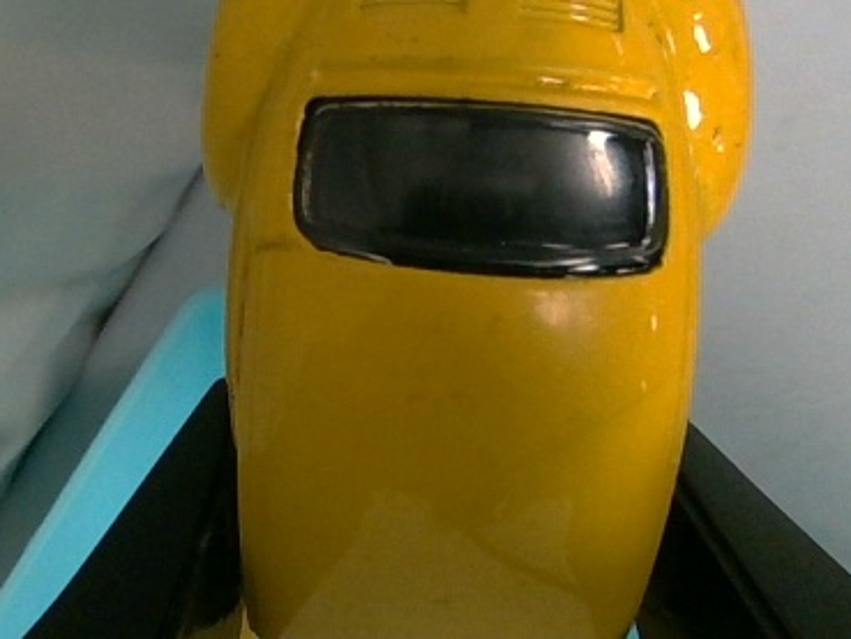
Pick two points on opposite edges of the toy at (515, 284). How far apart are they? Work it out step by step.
Actual size ≈ 3.6 cm
Endpoints: (234, 230), (698, 319)
Size in pixels = sqrt((698 - 234)^2 + (319 - 230)^2) = 472 px
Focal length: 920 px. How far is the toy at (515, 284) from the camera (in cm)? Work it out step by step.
Distance from the camera = focal length * actual size / size in pixels = 920 * 3.6 / 472 = 7.0 cm
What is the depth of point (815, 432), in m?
0.299
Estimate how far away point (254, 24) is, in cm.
7.6
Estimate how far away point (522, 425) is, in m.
0.067
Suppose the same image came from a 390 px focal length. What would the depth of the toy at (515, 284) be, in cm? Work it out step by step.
Distance from the camera = focal length * actual size / size in pixels = 390 * 3.6 / 472 = 3.0 cm
